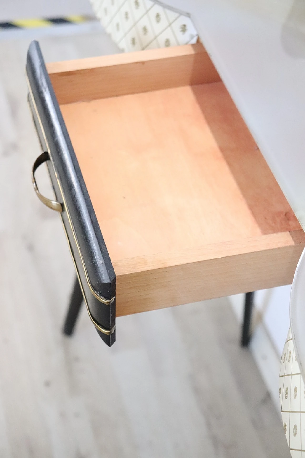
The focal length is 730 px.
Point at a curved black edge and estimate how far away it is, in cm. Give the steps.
Location: (72, 194)
Edge pixels: (30, 43), (113, 341)
Size in pixels = sqrt((113 - 30)^2 + (341 - 43)^2) = 309 px
Physical size ≈ 36.6 cm
Distance from the camera = focal length * physical size / size in pixels = 730 * 36.6 / 309 = 86.5 cm
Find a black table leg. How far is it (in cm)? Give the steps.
Location: (73, 309)
Edge pixels: (67, 335), (78, 278)
Size in pixels = sqrt((78 - 67)^2 + (335 - 278)^2) = 58 px
Physical size ≈ 10.3 cm
Distance from the camera = focal length * physical size / size in pixels = 730 * 10.3 / 58 = 129.6 cm
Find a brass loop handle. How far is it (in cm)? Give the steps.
Location: (39, 195)
Edge pixels: (38, 155), (52, 209)
Size in pixels = sqrt((52 - 38)^2 + (209 - 155)^2) = 56 px
Physical size ≈ 7.1 cm
Distance from the camera = focal length * physical size / size in pixels = 730 * 7.1 / 56 = 92.6 cm
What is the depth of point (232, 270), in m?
0.887
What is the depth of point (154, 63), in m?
1.051
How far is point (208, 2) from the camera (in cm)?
101.8
